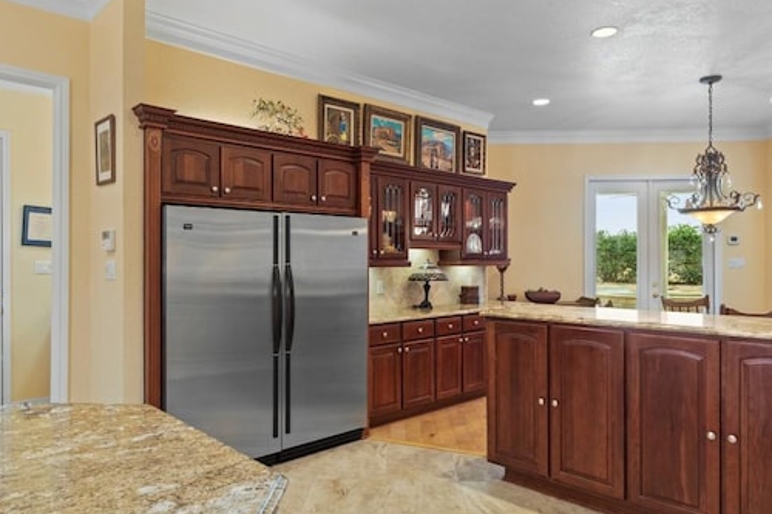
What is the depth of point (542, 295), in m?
6.082
